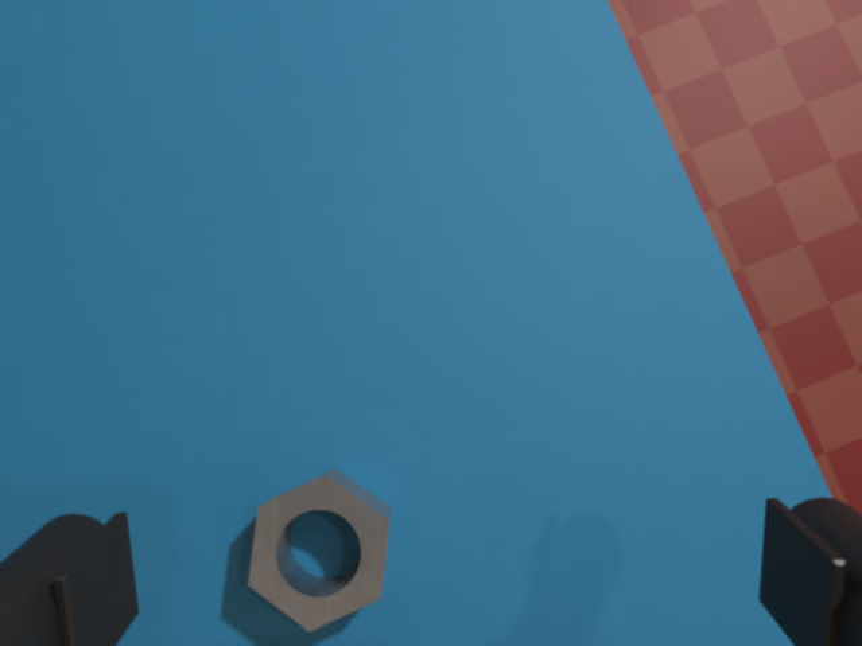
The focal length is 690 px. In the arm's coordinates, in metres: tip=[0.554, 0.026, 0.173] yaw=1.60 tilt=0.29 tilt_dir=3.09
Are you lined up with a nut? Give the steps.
Nut: pixel (302, 586)
Spot straight below the gripper: (437, 490)
Error right in the image ~ -0.035 m
Error up in the image ~ -0.020 m
Image right, in the arm's axes = (cos(yaw), sin(yaw)) = (cos(1.60), sin(1.60)) = (-0.029, 1.000)
Image up, in the arm's axes = (-sin(yaw), cos(yaw)) = (-1.000, -0.029)
Move = error right * image right + error up * image up = -0.035 * (-0.029, 1.000) + (-0.020) * (-1.000, -0.029) = (0.021, -0.034) m
New position = tip + move = (0.554, 0.026) + (0.021, -0.034) = (0.575, -0.008) m
Length of the move = sqrt(0.021**2 + (-0.034)**2) = 0.040 m
Lined up (within 0.02 m)? 0.040 >= 0.02, so no
